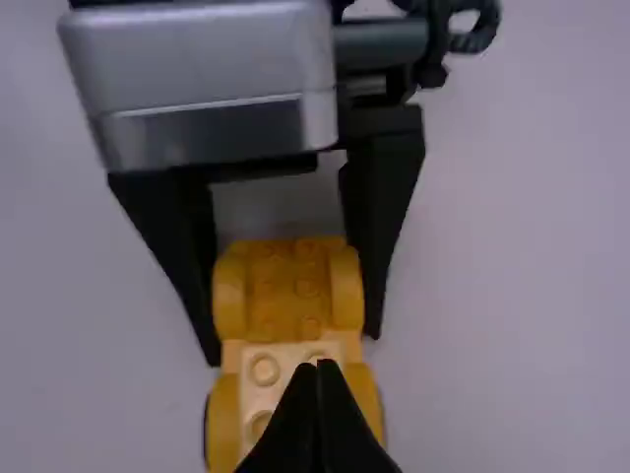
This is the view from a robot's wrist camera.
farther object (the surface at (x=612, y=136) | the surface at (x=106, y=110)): the surface at (x=612, y=136)
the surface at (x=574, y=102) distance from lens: 0.232 m
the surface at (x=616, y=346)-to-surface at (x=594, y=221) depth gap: 0.030 m
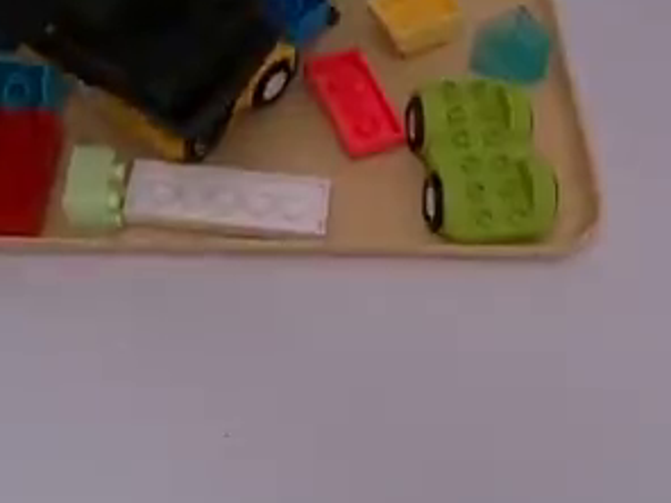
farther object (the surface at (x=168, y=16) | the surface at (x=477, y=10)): the surface at (x=477, y=10)
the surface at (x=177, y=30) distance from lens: 0.347 m
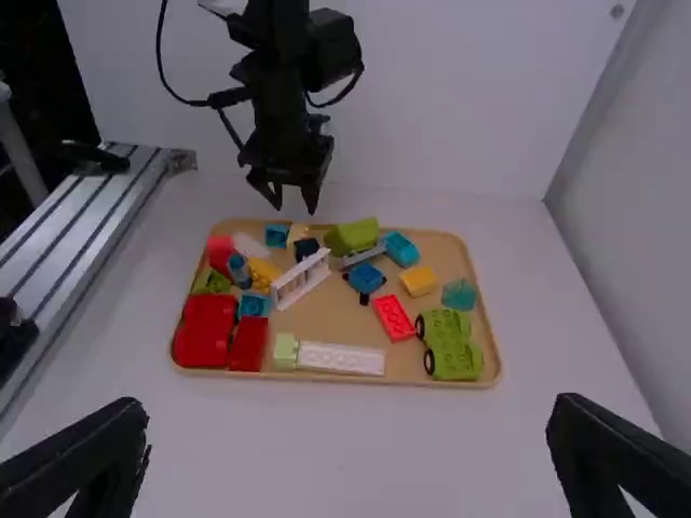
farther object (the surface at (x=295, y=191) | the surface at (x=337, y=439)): the surface at (x=295, y=191)
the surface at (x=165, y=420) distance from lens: 0.418 m
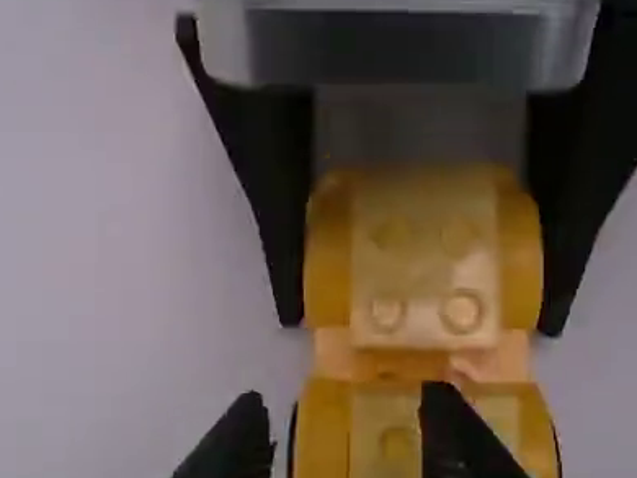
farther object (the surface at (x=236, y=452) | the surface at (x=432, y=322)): the surface at (x=432, y=322)
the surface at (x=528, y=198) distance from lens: 0.142 m
